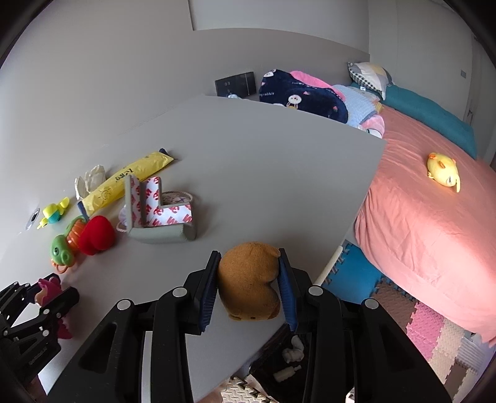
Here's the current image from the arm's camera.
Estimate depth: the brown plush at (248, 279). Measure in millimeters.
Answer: It's 92mm away.
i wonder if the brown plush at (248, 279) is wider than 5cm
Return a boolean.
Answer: false
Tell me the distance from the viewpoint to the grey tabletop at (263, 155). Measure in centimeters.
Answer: Depth: 23.1cm.
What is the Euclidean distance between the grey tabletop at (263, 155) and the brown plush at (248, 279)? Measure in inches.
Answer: Just about 6.8in.
